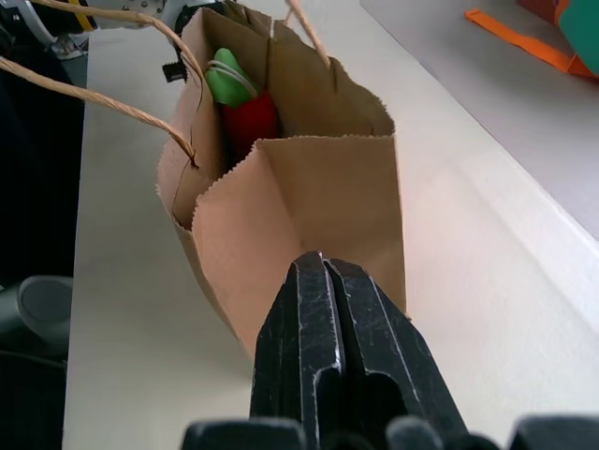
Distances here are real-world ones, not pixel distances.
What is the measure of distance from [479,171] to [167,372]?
0.285 metres

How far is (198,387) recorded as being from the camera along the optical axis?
0.220 metres

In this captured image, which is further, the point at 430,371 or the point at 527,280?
the point at 527,280

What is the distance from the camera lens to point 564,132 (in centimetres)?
33.1

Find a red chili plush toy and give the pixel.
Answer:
(251,120)

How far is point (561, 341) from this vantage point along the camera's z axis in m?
0.220

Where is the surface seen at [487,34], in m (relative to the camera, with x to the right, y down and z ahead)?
(0.235, -0.232, 0.443)

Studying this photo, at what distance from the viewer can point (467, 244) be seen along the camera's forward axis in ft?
0.877

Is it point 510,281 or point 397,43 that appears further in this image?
point 397,43

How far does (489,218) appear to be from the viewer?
0.279m

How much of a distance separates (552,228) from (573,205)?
32mm

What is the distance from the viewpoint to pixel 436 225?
27.9cm

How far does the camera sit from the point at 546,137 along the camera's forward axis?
330 mm

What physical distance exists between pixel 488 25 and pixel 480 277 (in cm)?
36.3

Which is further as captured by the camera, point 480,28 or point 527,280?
point 480,28

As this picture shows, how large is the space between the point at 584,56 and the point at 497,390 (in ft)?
1.112

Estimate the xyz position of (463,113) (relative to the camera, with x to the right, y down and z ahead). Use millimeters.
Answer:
(165, -108, 357)

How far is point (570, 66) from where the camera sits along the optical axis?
37.5cm
